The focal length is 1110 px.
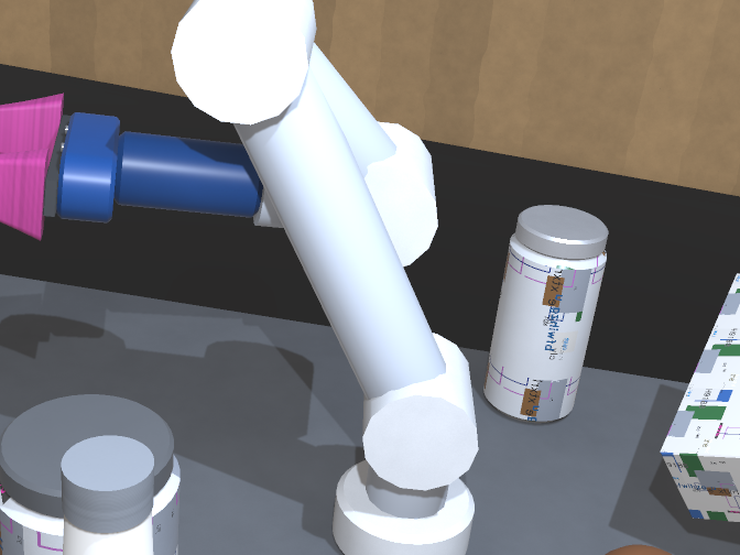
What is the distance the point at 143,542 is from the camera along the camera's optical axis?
37.0 centimetres

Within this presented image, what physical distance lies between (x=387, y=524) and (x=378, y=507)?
0.015m

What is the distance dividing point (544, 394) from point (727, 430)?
176mm

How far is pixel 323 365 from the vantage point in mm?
870

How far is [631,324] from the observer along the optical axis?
2828 mm

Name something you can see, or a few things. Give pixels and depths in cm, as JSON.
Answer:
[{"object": "jar", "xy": [545, 313], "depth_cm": 78.1}]

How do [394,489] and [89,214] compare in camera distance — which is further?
[394,489]

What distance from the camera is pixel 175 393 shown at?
81.2 centimetres

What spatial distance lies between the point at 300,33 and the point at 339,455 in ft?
1.125

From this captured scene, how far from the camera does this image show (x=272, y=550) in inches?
26.57

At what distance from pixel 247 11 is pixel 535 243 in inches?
12.64

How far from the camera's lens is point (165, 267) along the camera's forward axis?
2.837 meters

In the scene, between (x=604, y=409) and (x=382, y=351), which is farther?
(x=604, y=409)

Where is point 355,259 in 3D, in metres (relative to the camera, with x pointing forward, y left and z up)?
(0.585, 0.008, 0.010)

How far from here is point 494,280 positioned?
2.968 metres

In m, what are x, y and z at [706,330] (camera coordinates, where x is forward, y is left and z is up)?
(2.839, -0.849, -0.135)

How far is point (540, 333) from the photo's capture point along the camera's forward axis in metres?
0.788

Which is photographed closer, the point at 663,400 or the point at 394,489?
the point at 394,489
